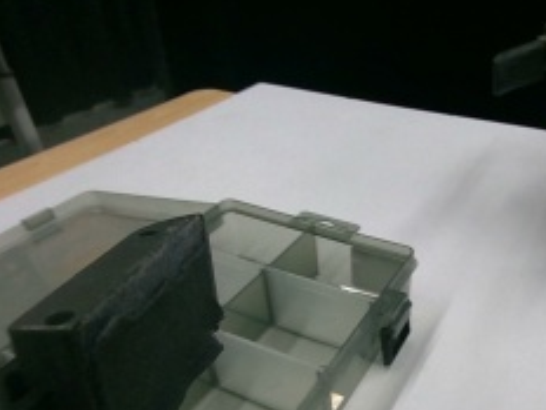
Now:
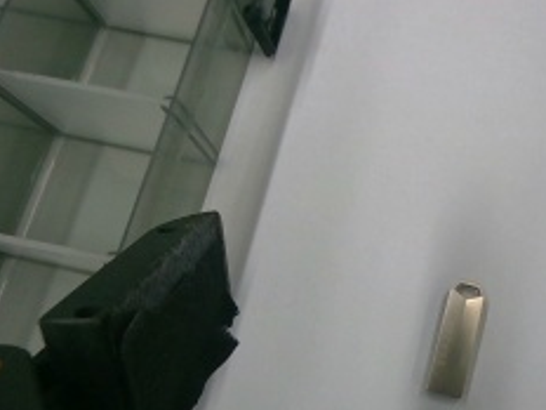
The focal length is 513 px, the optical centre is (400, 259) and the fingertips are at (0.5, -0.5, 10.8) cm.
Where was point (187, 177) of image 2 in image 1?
out of view
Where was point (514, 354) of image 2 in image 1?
out of view
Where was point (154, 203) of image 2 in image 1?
out of view
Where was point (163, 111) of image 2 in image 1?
[316, 376]
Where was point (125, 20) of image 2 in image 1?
[291, 323]
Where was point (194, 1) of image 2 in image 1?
[347, 319]
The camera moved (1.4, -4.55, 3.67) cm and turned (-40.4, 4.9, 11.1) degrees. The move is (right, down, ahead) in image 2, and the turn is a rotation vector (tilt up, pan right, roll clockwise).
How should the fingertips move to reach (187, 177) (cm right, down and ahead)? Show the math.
Same point in image 1: out of view, so can't triangulate
Estimated depth: about 16.7 cm
Right of the camera = (x - centre x) * depth / focal length = (187 - 400) * 16.7 / 513 = -6.9 cm
Down from the camera = (y - centre y) * depth / focal length = (177 - 259) * 16.7 / 513 = -2.7 cm
From the fingertips = (right, down, depth) - fingertips = (-6.9, -2.7, 16.7) - (0.5, -0.5, 10.8) = (-7.4, -2.2, 5.9) cm
Would closing now pinch that exact spot? no
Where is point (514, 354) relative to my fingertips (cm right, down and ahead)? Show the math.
Same point in image 1: out of view, so can't triangulate
Estimated depth: about 17.0 cm
Right of the camera = (x - centre x) * depth / focal length = (514 - 400) * 17.0 / 513 = 3.8 cm
Down from the camera = (y - centre y) * depth / focal length = (354 - 259) * 17.0 / 513 = 3.1 cm
From the fingertips = (right, down, depth) - fingertips = (3.8, 3.1, 17.0) - (0.5, -0.5, 10.8) = (3.3, 3.6, 6.2) cm
Would closing now pinch that exact spot? no
